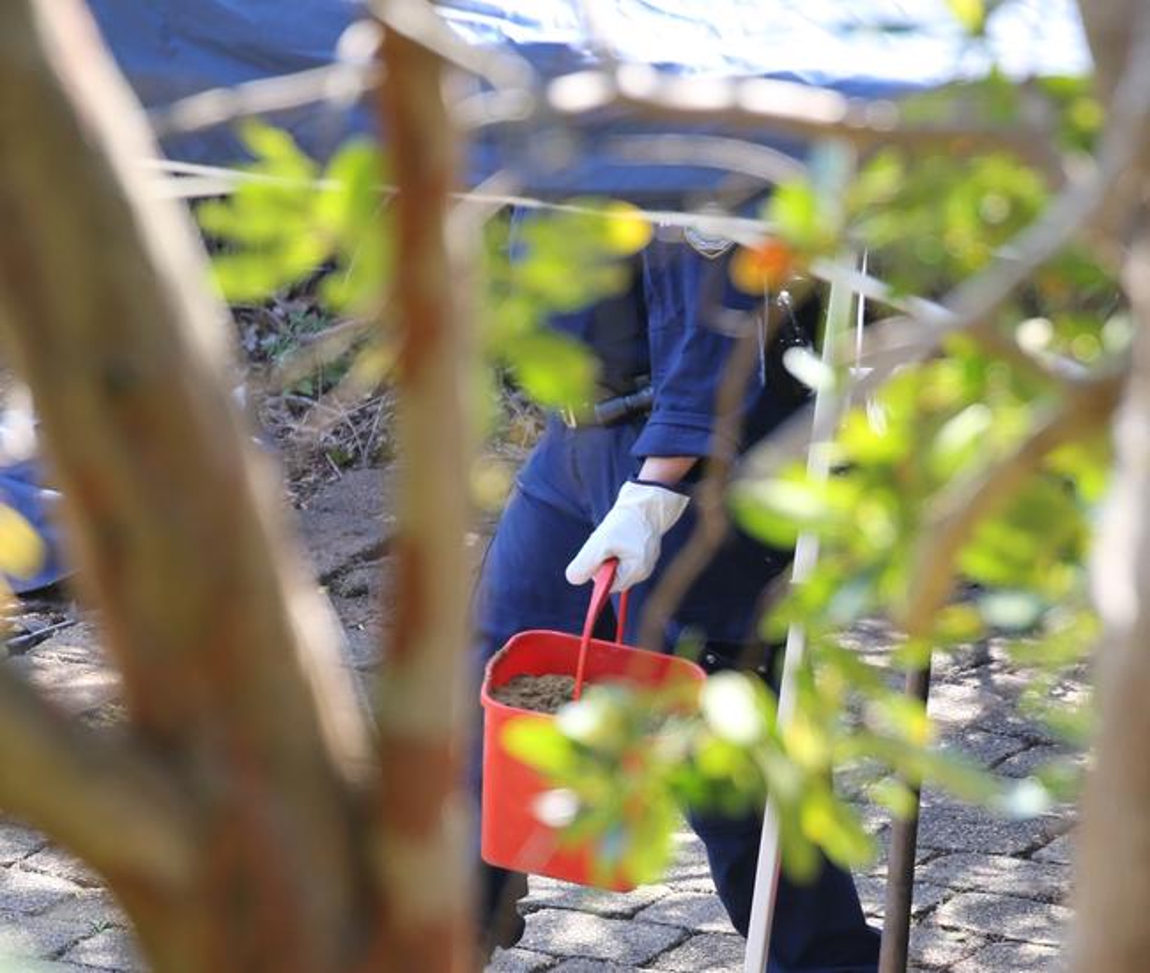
object length the red bucket at (521, 779): 0.39 meters
the red bucket at (521, 779) - width: 0.26 meters
camera depth of the red bucket at (521, 779): 3.53 meters
the bucket handle at (597, 612) depth: 3.62 meters
